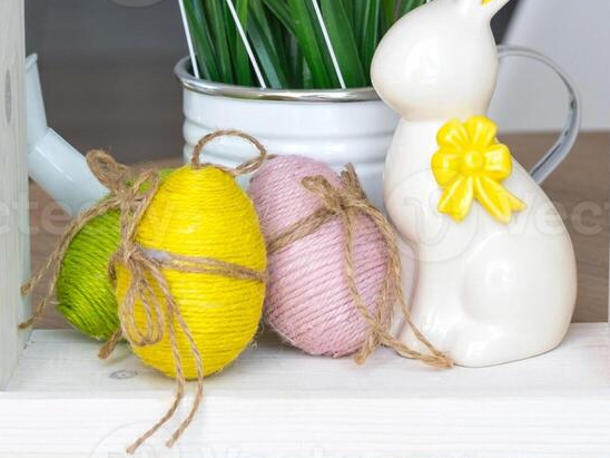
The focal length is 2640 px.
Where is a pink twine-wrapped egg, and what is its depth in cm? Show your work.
Position in the image: (315, 262)
Edges: (282, 155), (343, 356)
Size in the image = sqrt((343 - 282)**2 + (356 - 155)**2) = 210 px
Physical size ~ 6.6 cm
Distance from the camera = focal length * physical size / size in the image = 2640 * 6.6 / 210 = 83.0 cm
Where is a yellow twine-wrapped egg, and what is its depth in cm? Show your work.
Position in the image: (200, 293)
Edges: (194, 377), (204, 167)
Size in the image = sqrt((204 - 194)**2 + (377 - 167)**2) = 210 px
Physical size ~ 6.4 cm
Distance from the camera = focal length * physical size / size in the image = 2640 * 6.4 / 210 = 80.5 cm
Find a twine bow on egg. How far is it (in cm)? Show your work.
Position in the image: (148, 272)
Edges: (141, 174), (167, 446)
Size in the image = sqrt((167 - 141)**2 + (446 - 174)**2) = 273 px
Physical size ~ 8.3 cm
Distance from the camera = focal length * physical size / size in the image = 2640 * 8.3 / 273 = 80.3 cm
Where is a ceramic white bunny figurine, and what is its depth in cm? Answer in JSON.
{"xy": [464, 165], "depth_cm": 82.5}
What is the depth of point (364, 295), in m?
0.829
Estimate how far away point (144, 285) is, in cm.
80.3
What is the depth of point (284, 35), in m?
0.922
